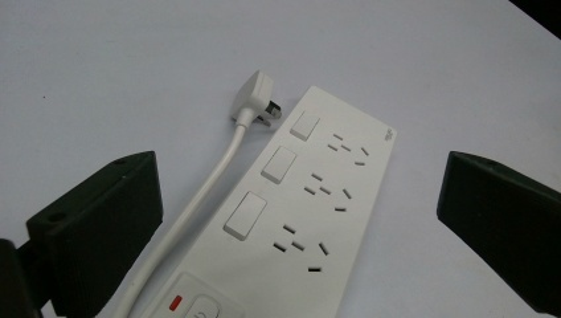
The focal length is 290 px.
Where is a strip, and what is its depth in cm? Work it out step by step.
Pixel: (311, 219)
Endpoints: (229, 195), (344, 286)
Apparent span = sqrt((344 - 229)^2 + (286 - 195)^2) = 147 px
True span: about 8.4 cm
Distance from the camera = focal length * true span / apparent span = 290 * 8.4 / 147 = 16.6 cm
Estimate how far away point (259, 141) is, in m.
0.23
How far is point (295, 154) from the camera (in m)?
0.20
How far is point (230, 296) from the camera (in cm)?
14.2
